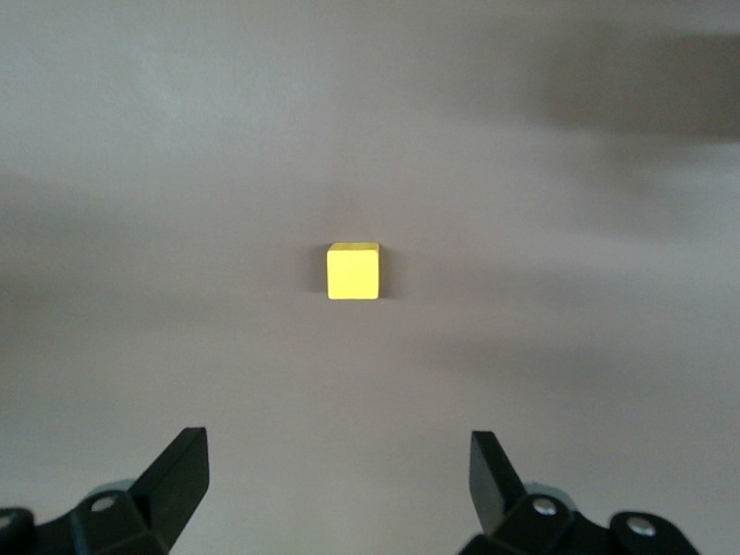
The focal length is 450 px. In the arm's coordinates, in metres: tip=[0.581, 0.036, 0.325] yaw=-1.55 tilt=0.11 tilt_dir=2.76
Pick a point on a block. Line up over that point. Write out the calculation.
Block: pixel (353, 271)
Spot straight below the gripper: (370, 278)
Offset right in the image ≈ -0.017 m
Offset up in the image ≈ 0.008 m
Image right, in the arm's axes = (cos(yaw), sin(yaw)) = (cos(-1.55), sin(-1.55)) = (0.021, -1.000)
Image up, in the arm's axes = (-sin(yaw), cos(yaw)) = (1.000, 0.021)
Move = offset right × image right + offset up × image up = -0.017 × (0.021, -1.000) + 0.008 × (1.000, 0.021) = (0.008, 0.017) m
New position = tip + move = (0.581, 0.036) + (0.008, 0.017) = (0.589, 0.053) m
Length of the move = √(0.008² + 0.017²) = 0.019 m
Already lined up (within 0.02 m)? 0.019 < 0.02, so yes
